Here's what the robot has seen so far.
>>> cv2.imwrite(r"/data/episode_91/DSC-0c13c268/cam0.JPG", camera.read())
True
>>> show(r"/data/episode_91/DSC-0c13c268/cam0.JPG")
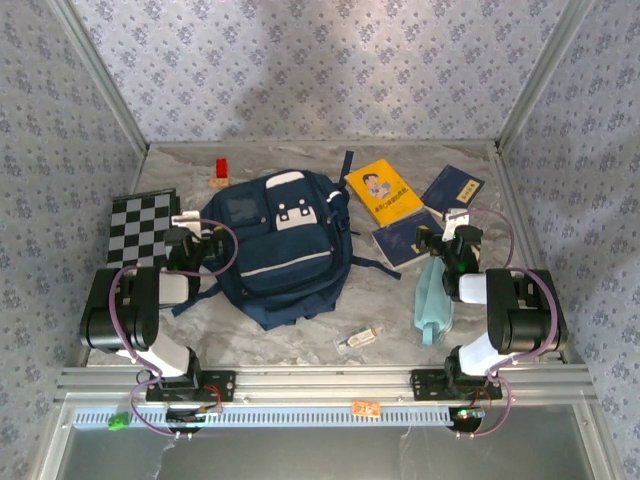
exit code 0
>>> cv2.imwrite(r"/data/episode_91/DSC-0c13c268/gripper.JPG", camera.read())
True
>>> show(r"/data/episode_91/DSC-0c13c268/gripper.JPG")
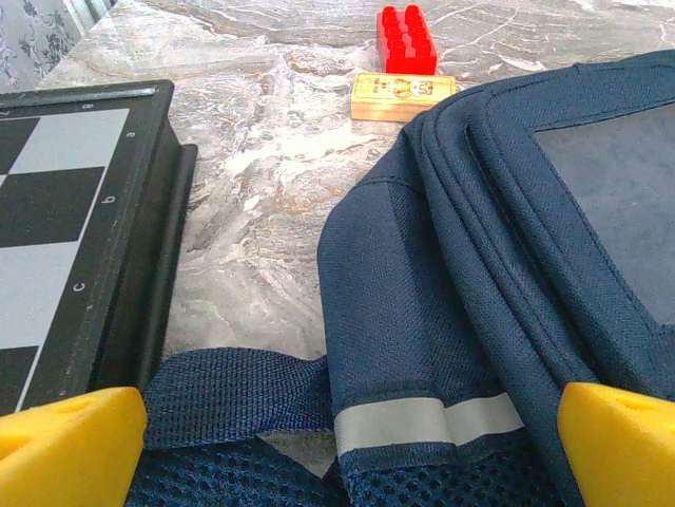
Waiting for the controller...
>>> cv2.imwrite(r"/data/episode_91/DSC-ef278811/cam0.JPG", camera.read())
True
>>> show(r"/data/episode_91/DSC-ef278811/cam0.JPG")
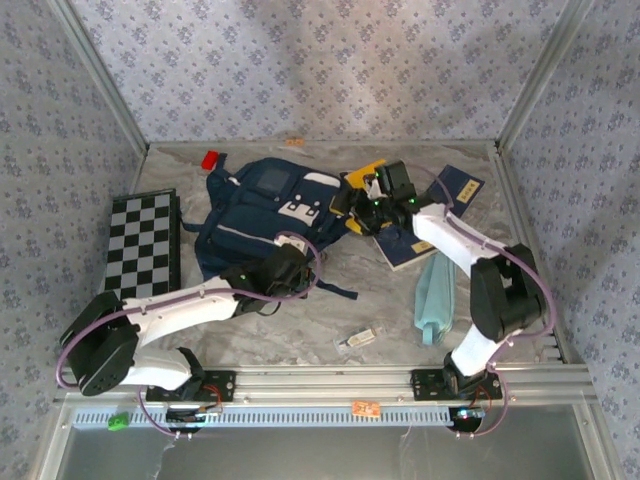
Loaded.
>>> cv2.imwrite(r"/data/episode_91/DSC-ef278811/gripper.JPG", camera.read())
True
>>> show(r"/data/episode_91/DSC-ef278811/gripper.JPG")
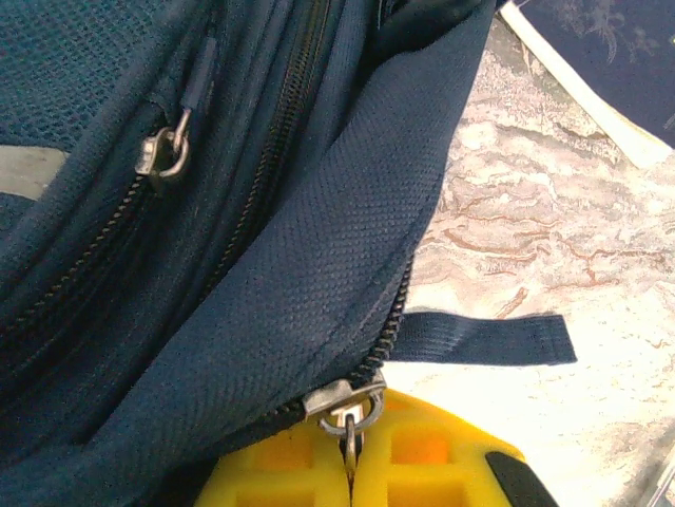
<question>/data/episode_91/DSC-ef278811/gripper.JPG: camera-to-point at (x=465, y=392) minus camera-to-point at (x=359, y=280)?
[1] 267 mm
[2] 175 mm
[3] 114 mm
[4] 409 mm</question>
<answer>[3] 114 mm</answer>
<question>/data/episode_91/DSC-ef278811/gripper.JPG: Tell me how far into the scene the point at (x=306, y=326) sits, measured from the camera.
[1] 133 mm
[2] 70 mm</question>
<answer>[2] 70 mm</answer>
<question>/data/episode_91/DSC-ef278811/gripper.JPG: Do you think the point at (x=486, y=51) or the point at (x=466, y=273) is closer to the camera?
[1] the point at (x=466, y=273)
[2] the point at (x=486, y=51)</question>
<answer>[1] the point at (x=466, y=273)</answer>
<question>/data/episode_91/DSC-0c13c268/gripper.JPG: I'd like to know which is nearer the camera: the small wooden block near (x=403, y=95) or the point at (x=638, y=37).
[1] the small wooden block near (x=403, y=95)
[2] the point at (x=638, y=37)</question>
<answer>[1] the small wooden block near (x=403, y=95)</answer>
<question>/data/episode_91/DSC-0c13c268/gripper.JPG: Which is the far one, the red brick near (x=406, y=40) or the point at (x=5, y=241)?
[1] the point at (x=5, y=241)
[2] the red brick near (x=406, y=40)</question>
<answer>[2] the red brick near (x=406, y=40)</answer>
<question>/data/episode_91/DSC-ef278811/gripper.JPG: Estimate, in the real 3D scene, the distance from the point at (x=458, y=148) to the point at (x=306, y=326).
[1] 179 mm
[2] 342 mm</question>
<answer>[1] 179 mm</answer>
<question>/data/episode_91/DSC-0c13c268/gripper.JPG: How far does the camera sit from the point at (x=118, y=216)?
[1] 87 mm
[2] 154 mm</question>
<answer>[2] 154 mm</answer>
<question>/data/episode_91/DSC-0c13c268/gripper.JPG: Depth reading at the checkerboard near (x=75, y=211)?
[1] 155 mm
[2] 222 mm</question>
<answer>[1] 155 mm</answer>
